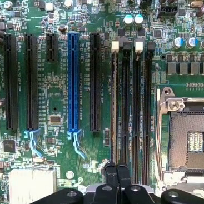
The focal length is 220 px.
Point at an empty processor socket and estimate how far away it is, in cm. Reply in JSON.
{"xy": [196, 139], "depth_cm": 20.7}
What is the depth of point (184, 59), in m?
0.202
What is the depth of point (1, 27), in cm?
20.8
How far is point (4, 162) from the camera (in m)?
0.221
